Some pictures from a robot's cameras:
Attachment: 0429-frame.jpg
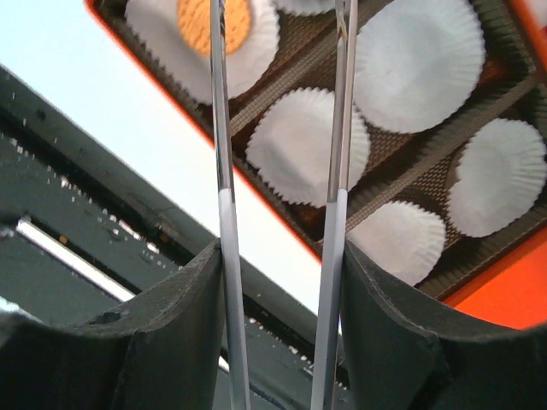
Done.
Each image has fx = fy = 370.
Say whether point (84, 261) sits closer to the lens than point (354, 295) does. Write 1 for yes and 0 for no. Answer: 0
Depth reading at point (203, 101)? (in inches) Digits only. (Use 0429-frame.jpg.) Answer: 10.0
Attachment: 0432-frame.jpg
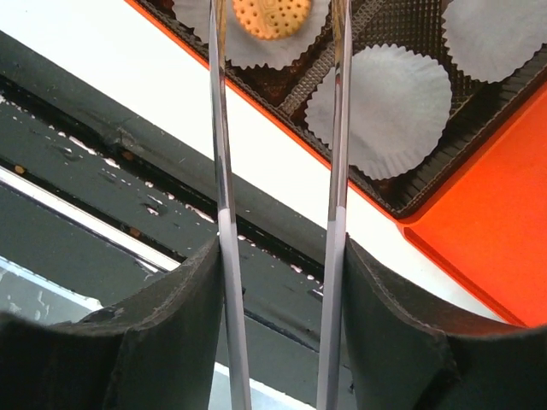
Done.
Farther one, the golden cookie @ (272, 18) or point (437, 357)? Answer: golden cookie @ (272, 18)
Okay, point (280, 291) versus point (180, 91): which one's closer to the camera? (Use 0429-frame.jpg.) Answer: point (180, 91)
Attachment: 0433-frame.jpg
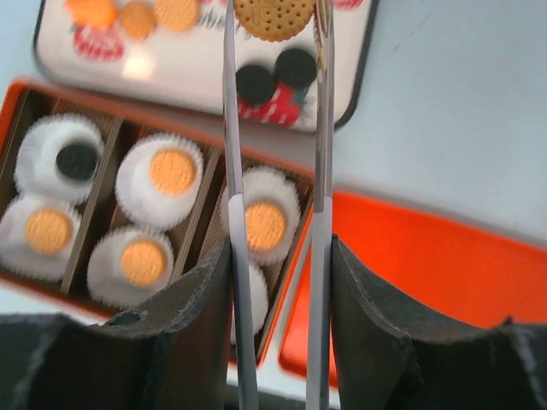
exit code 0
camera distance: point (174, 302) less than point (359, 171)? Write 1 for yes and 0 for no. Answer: 1
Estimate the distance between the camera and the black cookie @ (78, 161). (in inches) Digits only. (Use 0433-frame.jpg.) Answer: 15.9
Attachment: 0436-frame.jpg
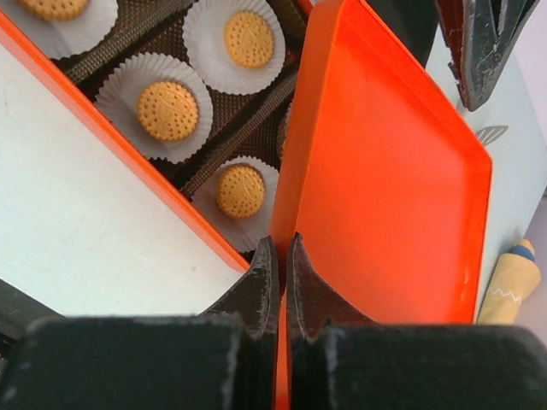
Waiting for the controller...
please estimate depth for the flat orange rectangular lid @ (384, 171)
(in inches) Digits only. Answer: 8.3
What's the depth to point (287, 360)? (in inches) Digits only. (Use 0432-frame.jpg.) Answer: 13.1
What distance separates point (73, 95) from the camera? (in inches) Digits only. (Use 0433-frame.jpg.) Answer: 15.2
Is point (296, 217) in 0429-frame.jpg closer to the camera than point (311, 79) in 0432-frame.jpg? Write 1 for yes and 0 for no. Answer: 0
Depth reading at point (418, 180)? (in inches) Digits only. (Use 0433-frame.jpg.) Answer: 15.2
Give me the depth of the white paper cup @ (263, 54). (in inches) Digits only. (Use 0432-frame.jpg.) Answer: 9.0
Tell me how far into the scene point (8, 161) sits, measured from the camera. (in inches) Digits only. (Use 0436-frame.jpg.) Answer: 10.1
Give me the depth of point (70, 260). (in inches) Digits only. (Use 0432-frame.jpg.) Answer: 11.7
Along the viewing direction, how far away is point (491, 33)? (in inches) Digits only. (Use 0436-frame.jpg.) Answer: 6.6
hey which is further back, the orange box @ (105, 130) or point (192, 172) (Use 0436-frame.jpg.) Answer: point (192, 172)
